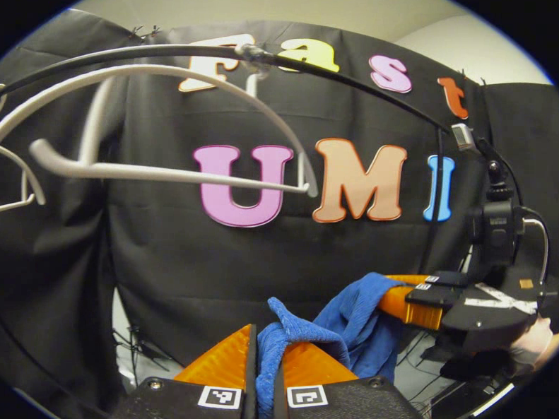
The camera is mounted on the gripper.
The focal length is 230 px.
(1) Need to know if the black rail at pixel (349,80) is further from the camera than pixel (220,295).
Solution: No
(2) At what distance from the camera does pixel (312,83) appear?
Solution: About 63.9 cm
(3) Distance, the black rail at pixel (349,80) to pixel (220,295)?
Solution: About 73.6 cm
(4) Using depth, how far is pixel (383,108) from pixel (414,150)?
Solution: About 19.0 cm
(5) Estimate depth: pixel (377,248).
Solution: About 69.2 cm
